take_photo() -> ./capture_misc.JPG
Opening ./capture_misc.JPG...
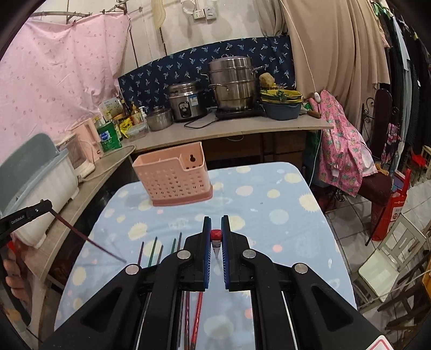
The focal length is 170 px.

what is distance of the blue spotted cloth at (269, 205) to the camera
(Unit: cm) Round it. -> The depth is 40 cm.
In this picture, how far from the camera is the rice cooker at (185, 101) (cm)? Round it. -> That's 96 cm.
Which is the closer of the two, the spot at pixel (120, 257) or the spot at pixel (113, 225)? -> Closer: the spot at pixel (120, 257)
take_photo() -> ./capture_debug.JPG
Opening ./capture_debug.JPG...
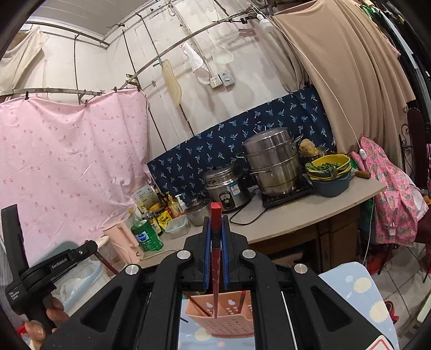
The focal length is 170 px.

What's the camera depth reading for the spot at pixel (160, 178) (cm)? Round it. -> Around 137 cm.
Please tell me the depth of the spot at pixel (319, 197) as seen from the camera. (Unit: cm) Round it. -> 71 cm from the camera.
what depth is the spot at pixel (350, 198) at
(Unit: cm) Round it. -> About 56 cm from the camera.
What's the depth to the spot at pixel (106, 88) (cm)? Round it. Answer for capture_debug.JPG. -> Close to 108 cm.
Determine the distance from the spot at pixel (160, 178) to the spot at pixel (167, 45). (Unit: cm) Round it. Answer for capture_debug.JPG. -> I get 125 cm.
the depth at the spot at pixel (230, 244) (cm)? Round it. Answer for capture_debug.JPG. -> About 9 cm.
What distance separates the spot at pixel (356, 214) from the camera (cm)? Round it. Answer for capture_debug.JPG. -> 63 cm from the camera.
